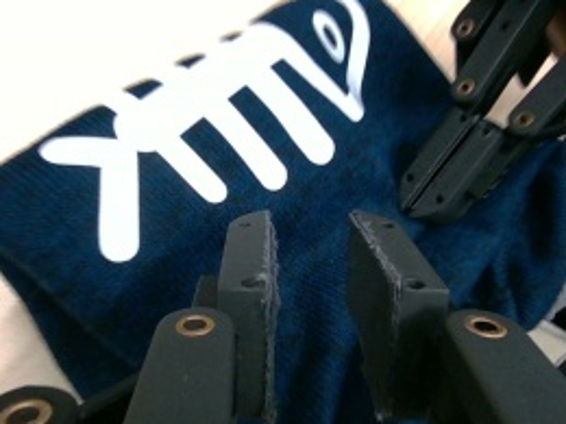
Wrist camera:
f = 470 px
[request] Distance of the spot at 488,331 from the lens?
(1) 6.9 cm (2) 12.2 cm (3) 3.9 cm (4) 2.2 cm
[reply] 1
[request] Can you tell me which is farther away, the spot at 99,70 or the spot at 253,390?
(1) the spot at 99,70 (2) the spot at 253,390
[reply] 1
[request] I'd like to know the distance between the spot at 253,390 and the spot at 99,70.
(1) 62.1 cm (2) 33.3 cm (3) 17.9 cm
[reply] 3
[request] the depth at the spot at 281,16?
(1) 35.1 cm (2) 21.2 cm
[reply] 2
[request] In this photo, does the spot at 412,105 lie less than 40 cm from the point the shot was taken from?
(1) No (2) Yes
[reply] 2
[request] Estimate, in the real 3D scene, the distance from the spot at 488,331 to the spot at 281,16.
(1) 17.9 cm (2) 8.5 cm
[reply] 1
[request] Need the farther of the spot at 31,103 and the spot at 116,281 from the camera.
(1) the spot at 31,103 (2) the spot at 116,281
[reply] 1
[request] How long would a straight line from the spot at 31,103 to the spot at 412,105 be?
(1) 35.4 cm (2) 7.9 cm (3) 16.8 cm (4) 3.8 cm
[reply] 3
